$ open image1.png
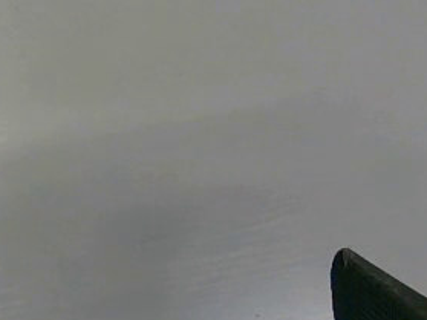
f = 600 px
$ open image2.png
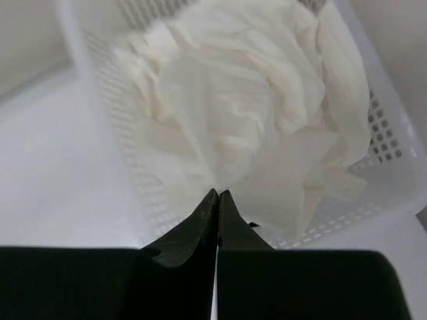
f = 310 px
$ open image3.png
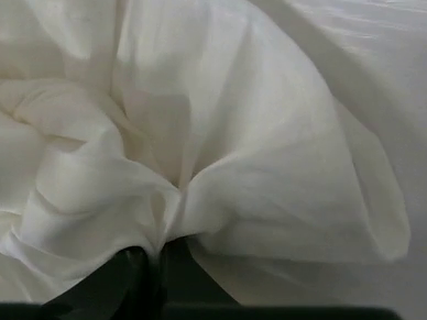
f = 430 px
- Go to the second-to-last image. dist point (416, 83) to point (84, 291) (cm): 32.3
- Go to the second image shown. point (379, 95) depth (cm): 28.6
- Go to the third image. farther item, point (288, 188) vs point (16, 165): point (16, 165)
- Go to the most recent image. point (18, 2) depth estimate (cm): 12.5
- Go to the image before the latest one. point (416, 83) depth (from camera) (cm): 27.1
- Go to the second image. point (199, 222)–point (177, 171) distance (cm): 18.2
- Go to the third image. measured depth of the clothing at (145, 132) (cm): 12.4
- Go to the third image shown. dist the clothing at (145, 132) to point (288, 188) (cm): 4.4
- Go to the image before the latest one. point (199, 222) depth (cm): 10.2
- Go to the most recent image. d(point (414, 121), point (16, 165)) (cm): 10.9
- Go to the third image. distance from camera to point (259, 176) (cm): 10.7
